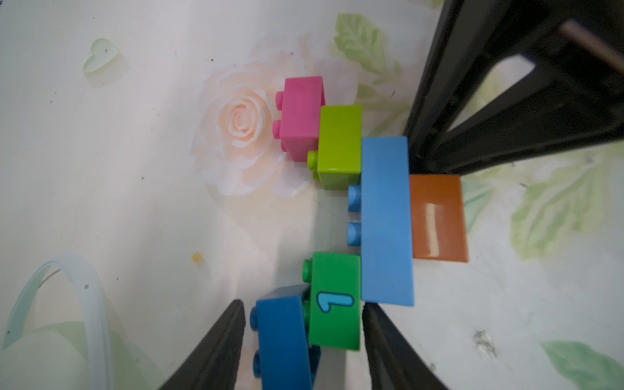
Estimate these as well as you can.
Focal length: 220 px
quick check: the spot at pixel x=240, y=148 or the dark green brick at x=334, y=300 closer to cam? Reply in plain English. Of the dark green brick at x=334, y=300 and the spot at pixel x=240, y=148, the one nearer the lens is the dark green brick at x=334, y=300.
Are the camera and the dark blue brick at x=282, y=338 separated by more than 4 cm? yes
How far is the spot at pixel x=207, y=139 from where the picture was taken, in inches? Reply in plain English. The spot at pixel x=207, y=139 appears at a camera distance of 6.0 in.
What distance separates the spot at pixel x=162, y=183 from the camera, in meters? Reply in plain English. The distance from the camera to the spot at pixel x=162, y=183 is 0.150 m.
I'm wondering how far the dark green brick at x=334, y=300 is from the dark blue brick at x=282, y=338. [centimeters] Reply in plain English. The distance of the dark blue brick at x=282, y=338 from the dark green brick at x=334, y=300 is about 2.6 cm.
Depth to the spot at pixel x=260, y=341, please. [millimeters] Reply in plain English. From the lens, the spot at pixel x=260, y=341 is about 89 mm away.
